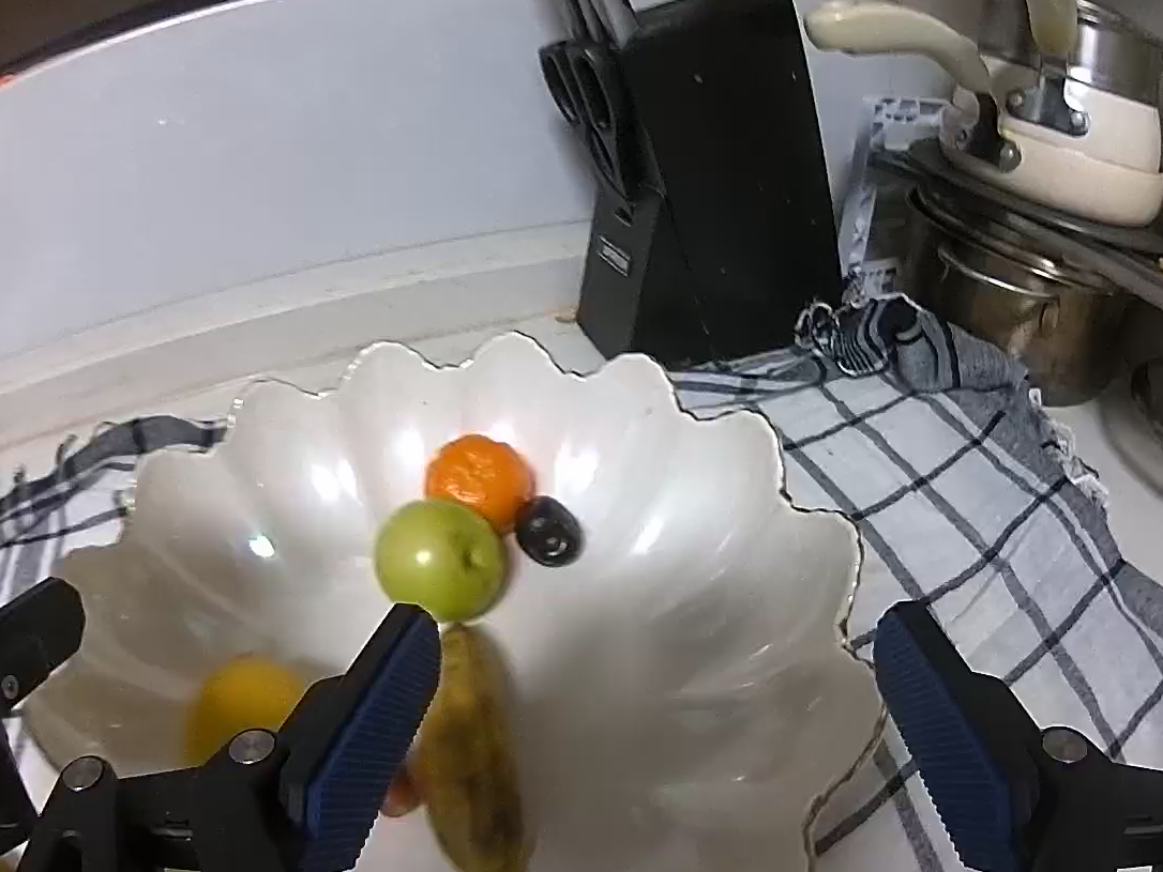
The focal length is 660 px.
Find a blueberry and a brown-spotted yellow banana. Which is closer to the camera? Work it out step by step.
Blueberry: at (548, 532), depth ≈ 26.4 cm
Brown-spotted yellow banana: at (459, 763), depth ≈ 17.4 cm
Depths: 17.4 < 26.4
Closer: brown-spotted yellow banana
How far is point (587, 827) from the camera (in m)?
0.18
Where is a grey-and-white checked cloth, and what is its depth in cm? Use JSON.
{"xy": [905, 425], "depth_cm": 37.5}
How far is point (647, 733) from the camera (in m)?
0.21
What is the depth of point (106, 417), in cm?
34.5
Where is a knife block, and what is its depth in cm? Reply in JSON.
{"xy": [709, 261], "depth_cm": 37.2}
